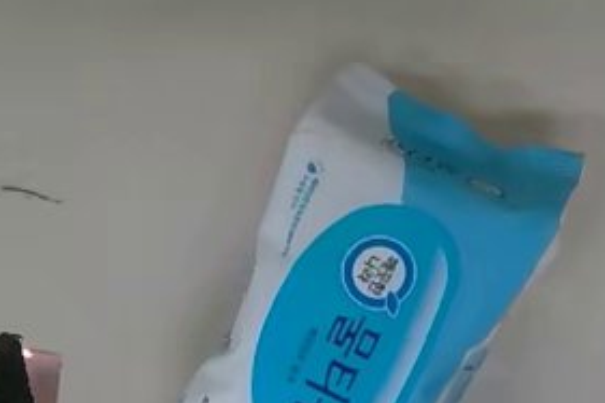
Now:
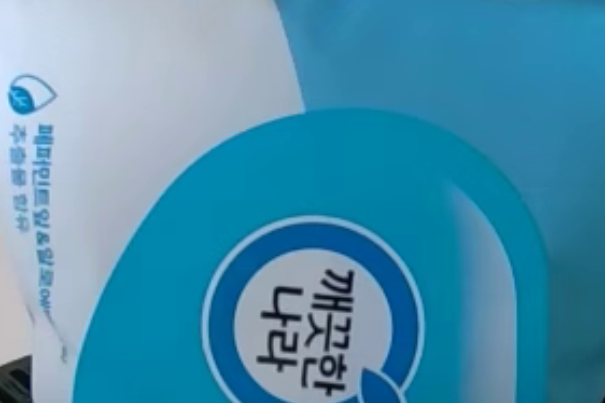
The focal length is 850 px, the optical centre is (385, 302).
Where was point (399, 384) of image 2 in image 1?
moved
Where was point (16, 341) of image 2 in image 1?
out of view
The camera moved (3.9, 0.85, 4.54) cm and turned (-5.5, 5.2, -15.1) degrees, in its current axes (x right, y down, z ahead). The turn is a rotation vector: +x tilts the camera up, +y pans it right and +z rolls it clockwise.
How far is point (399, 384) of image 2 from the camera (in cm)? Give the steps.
Same point in image 1: it moved, so can't triangulate
Depth by eye ≈ 7.5 cm
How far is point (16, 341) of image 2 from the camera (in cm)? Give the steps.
Same point in image 1: out of view, so can't triangulate
Depth by eye ≈ 24.4 cm
